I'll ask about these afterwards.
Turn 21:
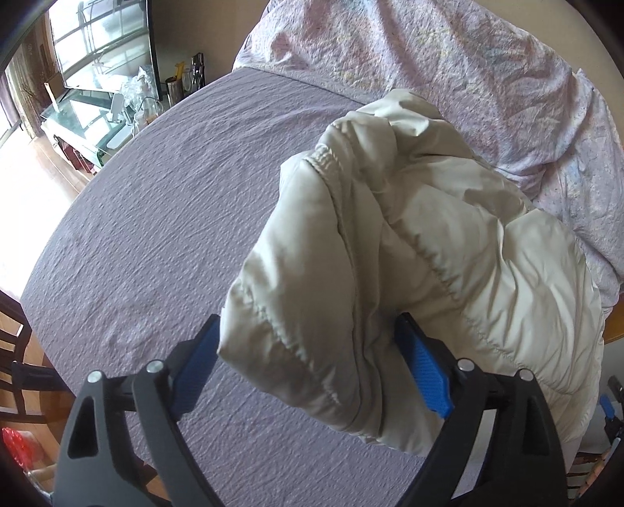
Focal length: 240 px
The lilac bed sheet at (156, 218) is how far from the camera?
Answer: The distance from the camera to the lilac bed sheet at (156, 218) is 0.170 m.
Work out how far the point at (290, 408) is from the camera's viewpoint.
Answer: The depth of the point at (290, 408) is 0.137 m.
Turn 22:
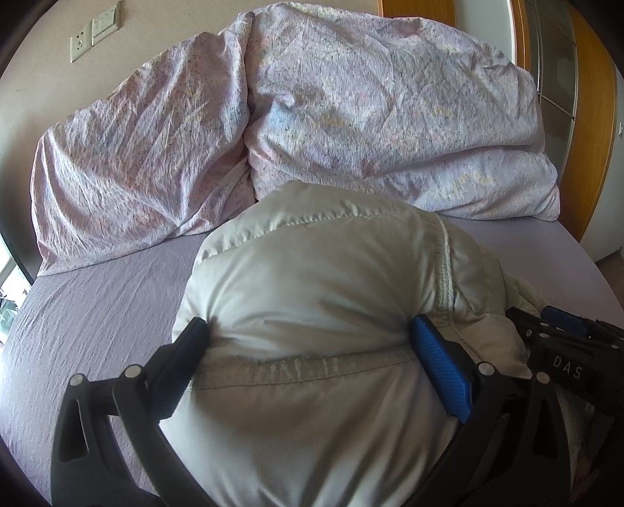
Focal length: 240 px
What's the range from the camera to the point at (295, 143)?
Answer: The range from the camera to the point at (295, 143) is 0.266 m.
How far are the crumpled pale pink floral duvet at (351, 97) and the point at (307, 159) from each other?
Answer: The 3D distance between the crumpled pale pink floral duvet at (351, 97) and the point at (307, 159) comes to 0.100 m.
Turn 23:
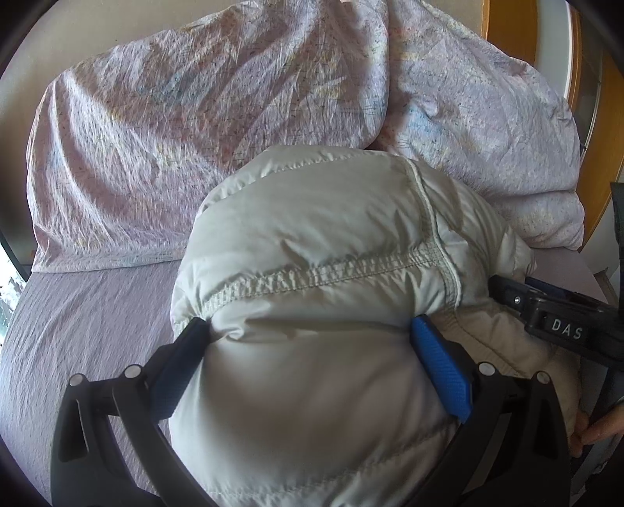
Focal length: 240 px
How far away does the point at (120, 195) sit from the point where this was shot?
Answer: Measured from the camera, the point at (120, 195) is 0.201 m away.
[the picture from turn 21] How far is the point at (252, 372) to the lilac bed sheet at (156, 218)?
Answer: The distance from the point at (252, 372) to the lilac bed sheet at (156, 218) is 0.161 m.
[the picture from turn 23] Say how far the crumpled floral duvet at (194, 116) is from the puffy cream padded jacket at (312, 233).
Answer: The distance of the crumpled floral duvet at (194, 116) from the puffy cream padded jacket at (312, 233) is about 0.173 m.
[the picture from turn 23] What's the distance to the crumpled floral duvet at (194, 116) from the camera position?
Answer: The distance from the camera to the crumpled floral duvet at (194, 116) comes out to 0.177 m.
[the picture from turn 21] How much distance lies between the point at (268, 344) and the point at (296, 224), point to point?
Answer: The actual distance between the point at (268, 344) and the point at (296, 224) is close to 0.043 m.
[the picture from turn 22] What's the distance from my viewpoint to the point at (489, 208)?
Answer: Relative to the camera, the point at (489, 208) sits at a depth of 0.282 m.
